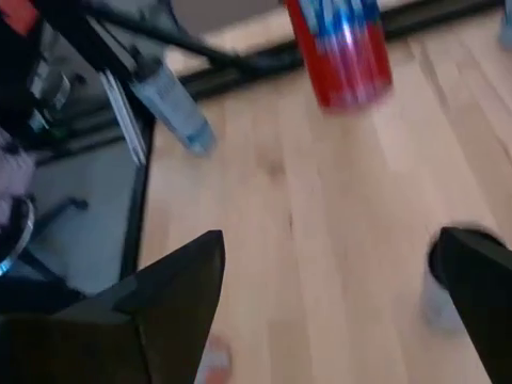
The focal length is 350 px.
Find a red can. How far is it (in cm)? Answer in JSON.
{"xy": [336, 25], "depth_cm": 24.0}
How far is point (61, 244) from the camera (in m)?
1.647
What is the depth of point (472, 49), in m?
0.526
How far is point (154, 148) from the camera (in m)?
0.607
